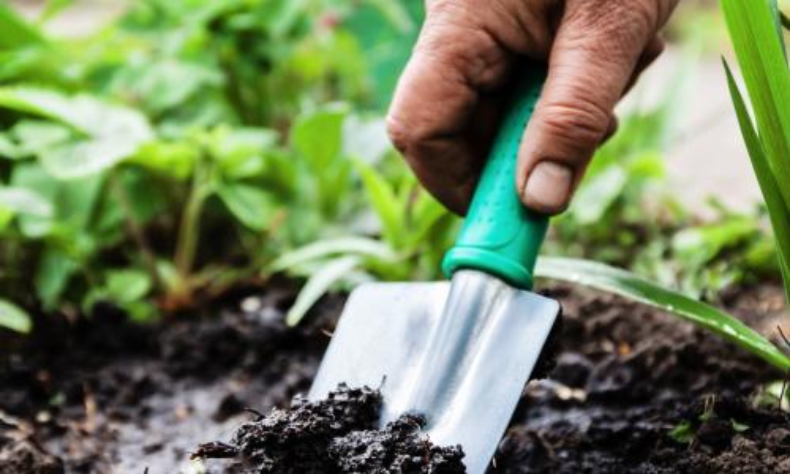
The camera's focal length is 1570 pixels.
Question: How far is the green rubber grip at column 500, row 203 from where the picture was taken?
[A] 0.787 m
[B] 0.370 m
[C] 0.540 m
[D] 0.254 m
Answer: C

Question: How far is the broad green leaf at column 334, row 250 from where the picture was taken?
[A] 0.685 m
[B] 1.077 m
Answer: A

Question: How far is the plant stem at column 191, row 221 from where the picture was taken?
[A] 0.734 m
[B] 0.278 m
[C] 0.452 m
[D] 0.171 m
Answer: A

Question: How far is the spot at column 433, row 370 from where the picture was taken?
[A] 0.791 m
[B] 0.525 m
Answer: B

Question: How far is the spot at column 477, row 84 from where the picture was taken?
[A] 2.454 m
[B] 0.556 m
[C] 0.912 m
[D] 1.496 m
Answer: B

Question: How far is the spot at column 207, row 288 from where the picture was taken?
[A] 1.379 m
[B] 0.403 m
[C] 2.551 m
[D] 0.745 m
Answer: D

